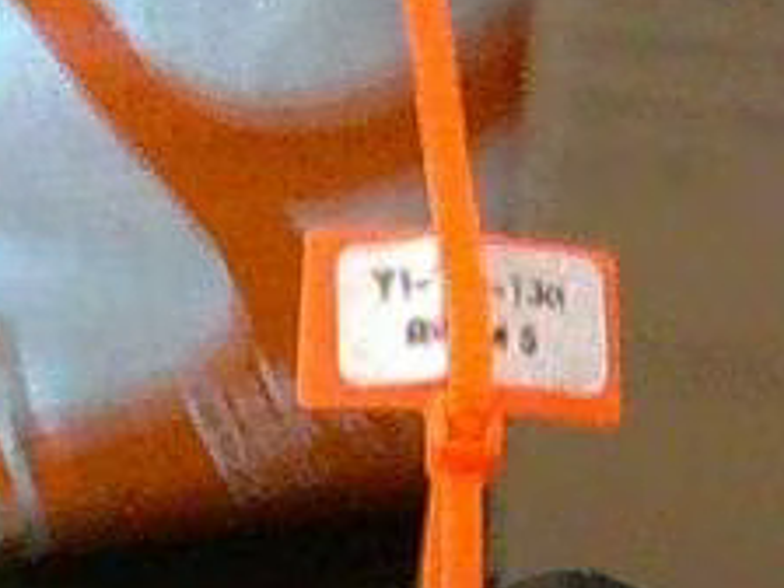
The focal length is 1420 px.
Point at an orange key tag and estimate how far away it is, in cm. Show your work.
Position in the image: (460, 327)
Edges: (300, 378), (549, 242)
Size in the image = √((549 − 300)² + (378 − 242)²) = 284 px
Actual size ≈ 2.6 cm
Distance = focal length × actual size ÷ size in the image = 1420 × 2.6 ÷ 284 = 13.0 cm
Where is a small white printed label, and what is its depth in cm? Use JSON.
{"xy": [544, 292], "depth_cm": 12.6}
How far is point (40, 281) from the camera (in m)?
0.387
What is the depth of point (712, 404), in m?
0.319
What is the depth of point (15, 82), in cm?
35.9
